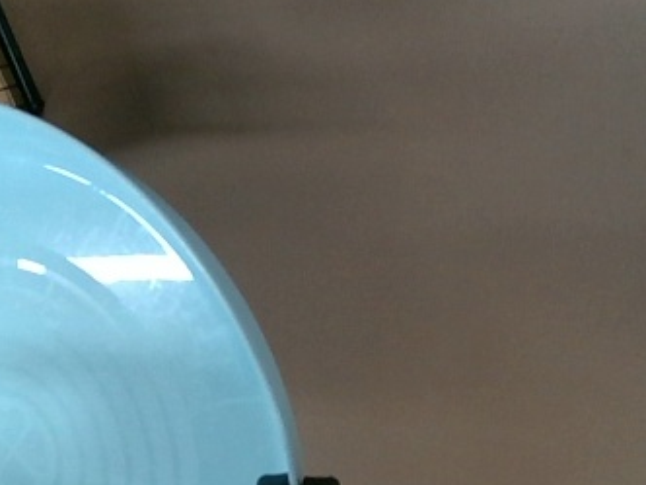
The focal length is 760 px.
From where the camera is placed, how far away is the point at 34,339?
0.638 feet

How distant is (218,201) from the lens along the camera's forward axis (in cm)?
48.2

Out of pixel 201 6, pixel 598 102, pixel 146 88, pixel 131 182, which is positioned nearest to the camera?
pixel 131 182

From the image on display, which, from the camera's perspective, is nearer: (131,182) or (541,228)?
(131,182)

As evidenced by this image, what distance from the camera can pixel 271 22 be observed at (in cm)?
42.9

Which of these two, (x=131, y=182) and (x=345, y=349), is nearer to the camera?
(x=131, y=182)

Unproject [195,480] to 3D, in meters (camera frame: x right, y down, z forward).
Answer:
(-0.031, 0.058, 0.184)

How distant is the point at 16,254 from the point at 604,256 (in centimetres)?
34.2

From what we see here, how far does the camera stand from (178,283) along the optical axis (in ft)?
0.571

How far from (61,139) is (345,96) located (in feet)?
0.935

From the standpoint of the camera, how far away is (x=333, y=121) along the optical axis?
44.3cm

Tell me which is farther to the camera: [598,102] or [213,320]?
[598,102]

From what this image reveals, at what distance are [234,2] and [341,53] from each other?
68 mm

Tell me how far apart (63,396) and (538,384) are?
13.83 inches

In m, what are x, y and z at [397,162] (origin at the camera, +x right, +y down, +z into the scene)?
(0.044, -0.047, 0.442)

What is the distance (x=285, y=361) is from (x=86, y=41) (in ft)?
0.793

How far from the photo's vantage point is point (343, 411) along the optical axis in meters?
0.522

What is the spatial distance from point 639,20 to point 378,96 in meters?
0.143

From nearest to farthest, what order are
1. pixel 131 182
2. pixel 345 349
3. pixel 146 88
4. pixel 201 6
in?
pixel 131 182
pixel 201 6
pixel 146 88
pixel 345 349

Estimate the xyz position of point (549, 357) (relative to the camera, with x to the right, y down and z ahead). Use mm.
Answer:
(142, 72, 467)

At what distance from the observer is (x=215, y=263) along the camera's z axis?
0.163 meters

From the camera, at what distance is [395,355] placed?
0.494 meters

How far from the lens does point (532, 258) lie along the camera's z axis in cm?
44.4
